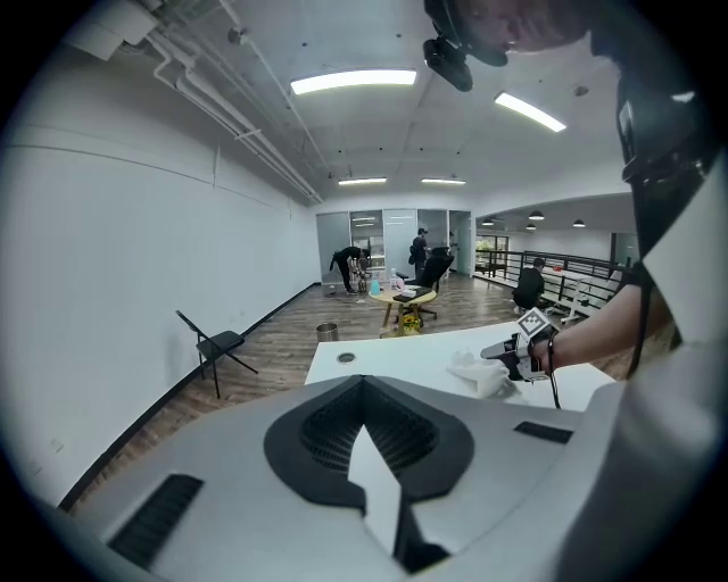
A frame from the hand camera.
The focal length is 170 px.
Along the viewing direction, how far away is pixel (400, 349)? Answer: 0.58 m
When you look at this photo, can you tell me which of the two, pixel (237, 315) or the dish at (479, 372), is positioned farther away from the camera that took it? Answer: Pixel (237, 315)
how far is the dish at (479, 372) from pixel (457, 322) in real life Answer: 2.37 m
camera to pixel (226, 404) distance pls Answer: 1.08 m
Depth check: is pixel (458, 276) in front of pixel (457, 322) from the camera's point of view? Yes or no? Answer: No
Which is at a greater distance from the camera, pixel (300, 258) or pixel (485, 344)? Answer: Pixel (300, 258)
